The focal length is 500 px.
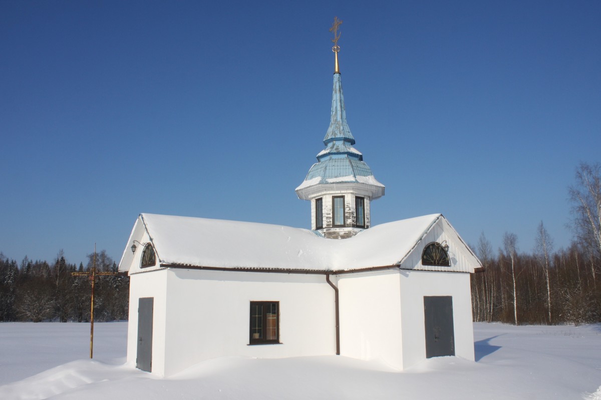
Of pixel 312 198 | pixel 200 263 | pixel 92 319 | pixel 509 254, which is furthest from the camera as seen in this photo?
pixel 509 254

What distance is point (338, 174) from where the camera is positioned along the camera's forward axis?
71.3 feet

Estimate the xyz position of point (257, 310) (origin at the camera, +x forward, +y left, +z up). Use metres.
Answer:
(15.50, 1.34, -3.44)

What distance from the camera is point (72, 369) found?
47.1 feet

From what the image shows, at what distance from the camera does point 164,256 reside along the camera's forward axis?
1385 cm

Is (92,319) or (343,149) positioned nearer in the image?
(92,319)

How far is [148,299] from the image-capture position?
15.2 meters

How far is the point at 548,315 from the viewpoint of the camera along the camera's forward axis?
4169 cm

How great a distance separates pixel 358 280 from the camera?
16.4 meters

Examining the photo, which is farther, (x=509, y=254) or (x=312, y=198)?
(x=509, y=254)

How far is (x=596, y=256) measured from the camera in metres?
35.1

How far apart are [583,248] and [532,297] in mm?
16253

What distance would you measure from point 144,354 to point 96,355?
7787 millimetres

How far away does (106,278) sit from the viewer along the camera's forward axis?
209ft

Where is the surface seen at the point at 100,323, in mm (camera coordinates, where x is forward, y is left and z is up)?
(47969, 19264, -11965)

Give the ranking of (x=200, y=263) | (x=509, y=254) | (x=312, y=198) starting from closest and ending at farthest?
(x=200, y=263) < (x=312, y=198) < (x=509, y=254)

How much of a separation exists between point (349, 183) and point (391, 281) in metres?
7.24

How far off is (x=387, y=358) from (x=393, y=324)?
1.05m

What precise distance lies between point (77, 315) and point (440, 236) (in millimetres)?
45470

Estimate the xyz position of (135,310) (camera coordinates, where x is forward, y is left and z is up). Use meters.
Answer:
(16.33, 5.42, -3.64)

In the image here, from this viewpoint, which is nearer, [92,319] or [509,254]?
[92,319]

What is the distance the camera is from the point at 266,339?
15.5m

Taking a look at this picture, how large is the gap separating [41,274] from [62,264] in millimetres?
4713
